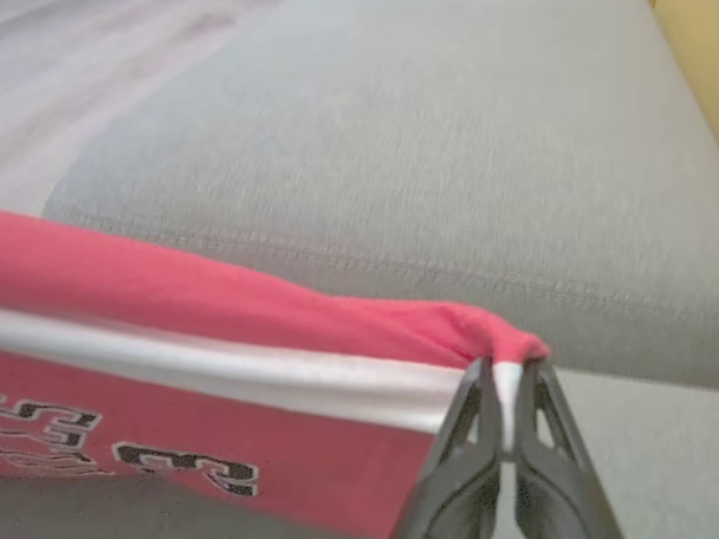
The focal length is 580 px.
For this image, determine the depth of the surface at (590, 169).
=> approximately 442 millimetres
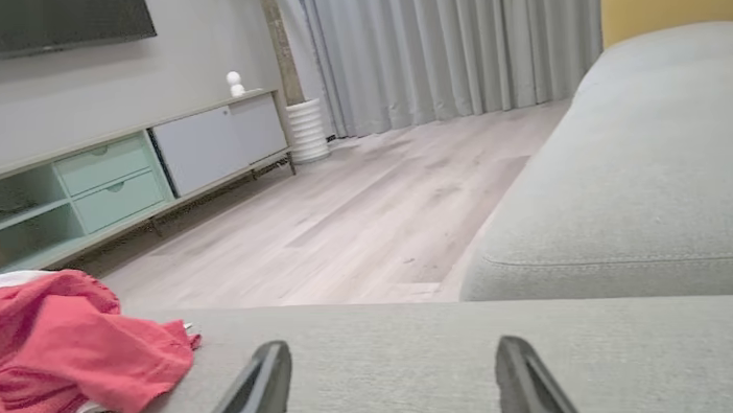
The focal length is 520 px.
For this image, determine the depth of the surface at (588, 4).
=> approximately 3274 millimetres
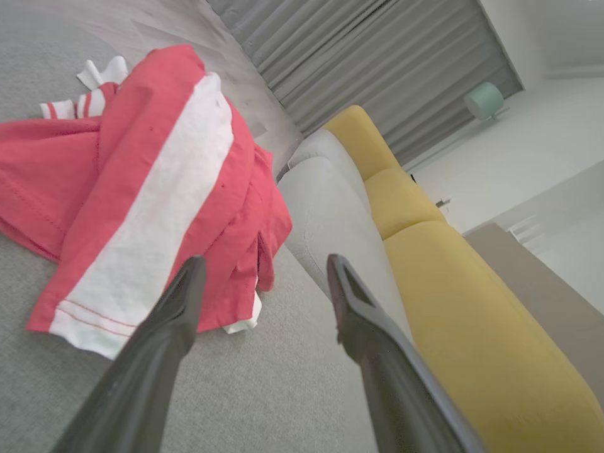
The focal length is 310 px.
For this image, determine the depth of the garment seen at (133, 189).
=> approximately 156 millimetres
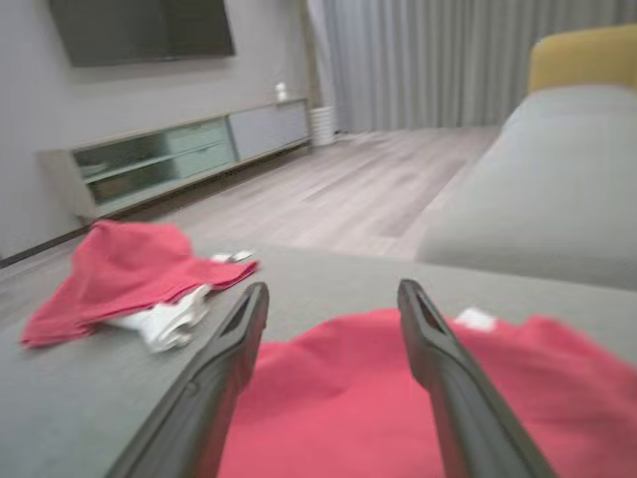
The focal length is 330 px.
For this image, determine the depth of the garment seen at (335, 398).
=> approximately 177 millimetres
